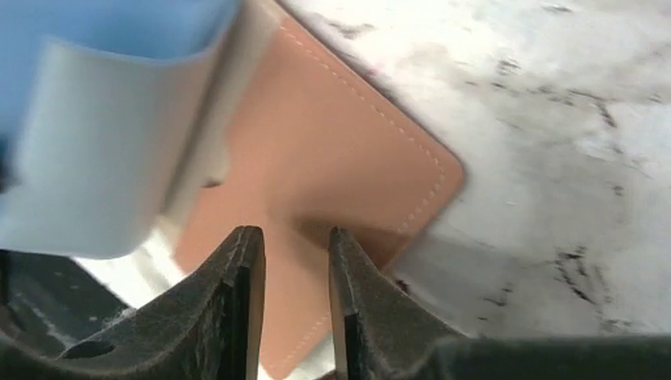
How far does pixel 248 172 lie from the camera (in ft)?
0.553

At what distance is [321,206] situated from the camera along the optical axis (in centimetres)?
15.5

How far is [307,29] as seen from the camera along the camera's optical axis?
14.1 centimetres

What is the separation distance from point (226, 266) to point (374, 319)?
0.125 ft

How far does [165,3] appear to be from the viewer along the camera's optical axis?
0.124 meters

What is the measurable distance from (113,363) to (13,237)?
110 mm

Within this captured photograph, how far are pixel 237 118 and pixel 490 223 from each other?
0.252 ft

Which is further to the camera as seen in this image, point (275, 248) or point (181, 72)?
point (275, 248)

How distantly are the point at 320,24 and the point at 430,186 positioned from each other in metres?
0.048

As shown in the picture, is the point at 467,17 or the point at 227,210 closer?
the point at 467,17

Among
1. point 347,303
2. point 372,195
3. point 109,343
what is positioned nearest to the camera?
point 109,343

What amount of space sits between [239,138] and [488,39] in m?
0.079

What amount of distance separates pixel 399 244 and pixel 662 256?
58 mm

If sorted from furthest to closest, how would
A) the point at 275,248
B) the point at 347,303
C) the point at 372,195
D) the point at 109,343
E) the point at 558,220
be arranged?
the point at 275,248
the point at 372,195
the point at 558,220
the point at 347,303
the point at 109,343

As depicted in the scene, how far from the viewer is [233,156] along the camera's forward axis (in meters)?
0.170

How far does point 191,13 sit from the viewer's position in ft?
0.420

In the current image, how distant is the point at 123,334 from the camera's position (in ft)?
0.264

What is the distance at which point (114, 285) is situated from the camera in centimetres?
26.1

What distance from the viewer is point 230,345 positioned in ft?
0.304

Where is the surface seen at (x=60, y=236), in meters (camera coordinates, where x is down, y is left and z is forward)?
(0.013, 0.077, 0.157)

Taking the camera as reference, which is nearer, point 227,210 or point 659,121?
point 659,121

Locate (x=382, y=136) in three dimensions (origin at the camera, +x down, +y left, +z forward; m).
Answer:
(-0.013, -0.011, 0.137)

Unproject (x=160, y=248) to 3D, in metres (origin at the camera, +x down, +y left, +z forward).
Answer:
(0.023, 0.069, 0.222)
